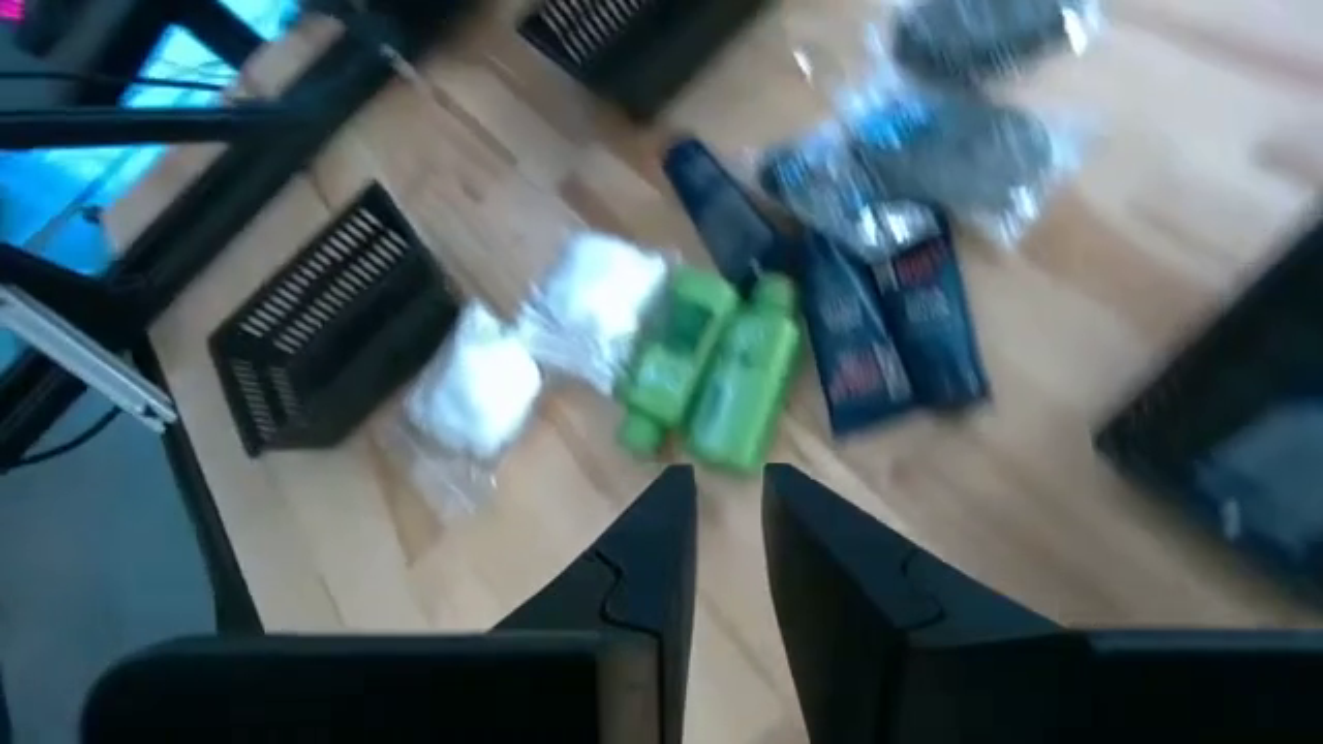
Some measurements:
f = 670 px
Which object, the black basket @ 331,321 or the green bottles @ 718,377, has the smaller real-world dimensions?
1) the black basket
2) the green bottles
-> 2
Toward which side of the frame must the white packets @ 526,354 be moved to get to the dark blue tubes @ 896,319? Select left or right.
1) left
2) right
-> 2
Locate the dark blue tubes @ 896,319 first; is the black basket @ 331,321 on its left or right side in the image?
1) right
2) left
-> 2
Measured from the camera's view, what's the offset of the dark blue tubes @ 896,319 from the green bottles @ 718,377 in left/right, up/down and forward/back?
1) right: 82 mm; up: 27 mm; back: 19 mm
2) left: 82 mm; up: 27 mm; back: 19 mm
3) right: 82 mm; down: 27 mm; back: 19 mm
4) left: 82 mm; down: 27 mm; back: 19 mm
-> 1
